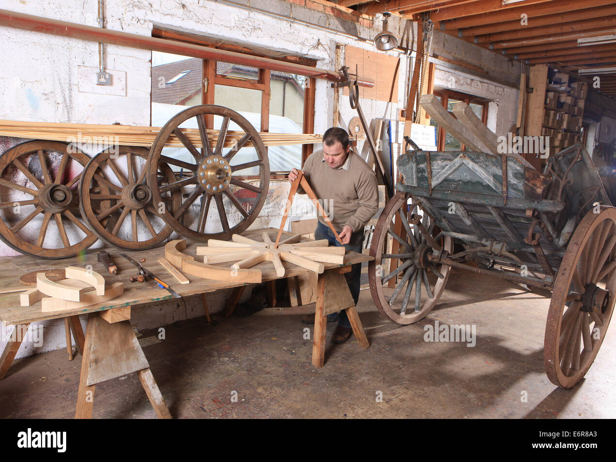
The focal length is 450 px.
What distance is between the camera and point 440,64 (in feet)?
19.3

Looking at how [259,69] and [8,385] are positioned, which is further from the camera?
[259,69]

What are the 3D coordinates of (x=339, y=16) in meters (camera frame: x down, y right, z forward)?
(-2.21, 0.33, 4.67)

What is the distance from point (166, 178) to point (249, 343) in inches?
55.7

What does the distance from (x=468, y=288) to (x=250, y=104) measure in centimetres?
394

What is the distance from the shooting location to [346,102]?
4801 millimetres

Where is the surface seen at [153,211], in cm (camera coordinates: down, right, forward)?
(-14, -114, 336)

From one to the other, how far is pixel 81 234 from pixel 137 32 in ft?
4.99

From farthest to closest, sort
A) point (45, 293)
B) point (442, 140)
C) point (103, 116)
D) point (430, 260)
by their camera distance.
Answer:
point (442, 140) > point (430, 260) > point (103, 116) > point (45, 293)

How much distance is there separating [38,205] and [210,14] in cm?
197

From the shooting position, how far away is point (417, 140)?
565 cm

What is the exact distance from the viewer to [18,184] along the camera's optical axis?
114 inches

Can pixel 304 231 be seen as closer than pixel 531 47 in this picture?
Yes

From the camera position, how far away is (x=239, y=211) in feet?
12.5

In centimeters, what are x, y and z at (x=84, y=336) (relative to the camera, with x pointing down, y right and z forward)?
(74, -157, 318)

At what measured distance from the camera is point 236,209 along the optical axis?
4.08 m

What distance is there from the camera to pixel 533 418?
268cm

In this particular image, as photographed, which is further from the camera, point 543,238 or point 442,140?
point 442,140

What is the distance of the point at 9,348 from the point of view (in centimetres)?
279

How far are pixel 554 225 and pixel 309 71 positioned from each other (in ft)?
8.30

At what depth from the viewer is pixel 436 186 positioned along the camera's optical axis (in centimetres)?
313

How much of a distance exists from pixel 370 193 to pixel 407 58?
2734 mm
